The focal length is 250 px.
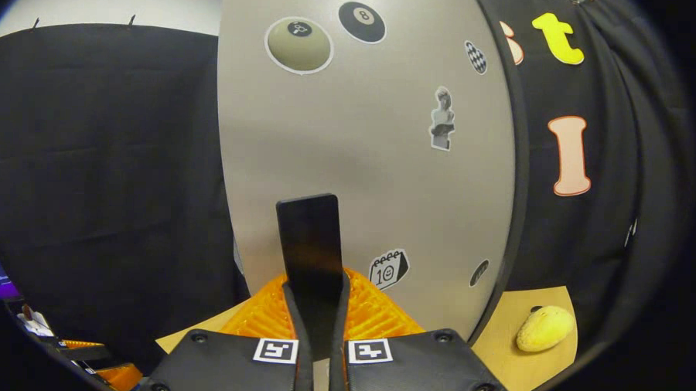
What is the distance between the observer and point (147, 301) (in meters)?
0.521

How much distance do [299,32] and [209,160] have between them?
2.169 feet

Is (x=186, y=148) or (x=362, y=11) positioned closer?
(x=362, y=11)

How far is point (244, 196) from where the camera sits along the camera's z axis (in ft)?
0.413

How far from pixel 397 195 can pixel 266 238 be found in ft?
0.340

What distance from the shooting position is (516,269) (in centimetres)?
75.4

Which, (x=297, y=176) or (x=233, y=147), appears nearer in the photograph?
(x=233, y=147)

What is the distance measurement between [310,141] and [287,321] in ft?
0.378

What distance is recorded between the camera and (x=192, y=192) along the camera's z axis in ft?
2.087

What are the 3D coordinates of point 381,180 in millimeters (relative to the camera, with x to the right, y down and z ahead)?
(25, -12, 179)

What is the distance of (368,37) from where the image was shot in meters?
0.155

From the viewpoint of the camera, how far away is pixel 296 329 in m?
0.091

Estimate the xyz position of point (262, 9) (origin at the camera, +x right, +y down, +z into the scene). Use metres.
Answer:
(-0.053, -0.139, 0.112)

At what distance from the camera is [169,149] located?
0.560m

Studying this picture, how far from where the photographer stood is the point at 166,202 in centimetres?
57.6

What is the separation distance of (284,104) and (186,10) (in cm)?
162.1

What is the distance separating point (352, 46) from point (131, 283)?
855mm

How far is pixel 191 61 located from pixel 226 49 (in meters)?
0.703

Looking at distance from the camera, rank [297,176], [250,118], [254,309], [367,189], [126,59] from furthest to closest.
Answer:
[126,59]
[367,189]
[297,176]
[250,118]
[254,309]

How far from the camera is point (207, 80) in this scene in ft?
1.974

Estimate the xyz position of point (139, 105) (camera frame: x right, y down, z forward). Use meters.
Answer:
(-0.571, -0.267, 0.456)

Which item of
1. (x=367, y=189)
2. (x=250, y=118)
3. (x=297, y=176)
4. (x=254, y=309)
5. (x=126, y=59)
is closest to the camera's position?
(x=254, y=309)

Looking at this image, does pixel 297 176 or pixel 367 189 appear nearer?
pixel 297 176
